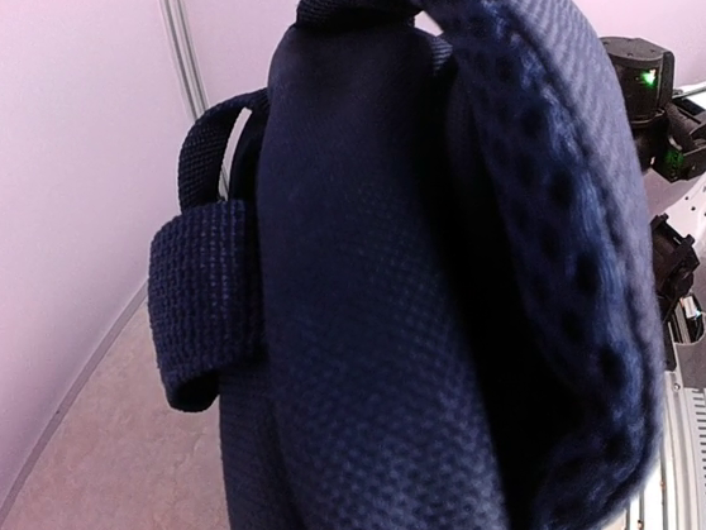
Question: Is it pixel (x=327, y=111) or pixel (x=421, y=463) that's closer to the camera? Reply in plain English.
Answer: The nearer one is pixel (x=421, y=463).

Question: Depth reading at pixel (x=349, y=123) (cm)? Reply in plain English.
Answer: Looks like 6.5 centimetres.

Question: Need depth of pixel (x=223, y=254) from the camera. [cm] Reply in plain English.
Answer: Looks like 7.0 centimetres.

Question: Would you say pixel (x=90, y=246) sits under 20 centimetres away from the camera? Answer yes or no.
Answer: No

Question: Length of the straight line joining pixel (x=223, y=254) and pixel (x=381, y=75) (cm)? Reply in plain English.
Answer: The distance is about 3.8 centimetres.

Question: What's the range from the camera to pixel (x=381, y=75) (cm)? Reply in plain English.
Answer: It's about 6.6 centimetres away.

